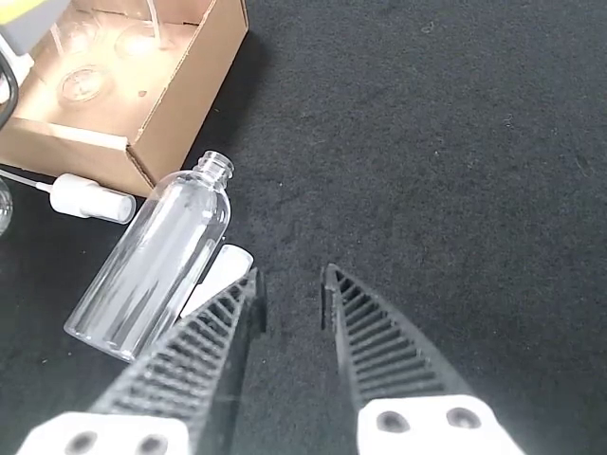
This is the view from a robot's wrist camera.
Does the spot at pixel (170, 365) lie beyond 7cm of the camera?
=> Yes
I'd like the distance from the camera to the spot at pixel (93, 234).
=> Looks like 23.1cm.
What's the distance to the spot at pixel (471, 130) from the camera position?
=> I'd say 23.6cm.
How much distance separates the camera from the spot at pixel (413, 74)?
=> It's 25.7cm away.
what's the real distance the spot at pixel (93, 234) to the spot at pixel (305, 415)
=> ~14.4cm
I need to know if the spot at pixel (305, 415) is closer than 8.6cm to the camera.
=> No
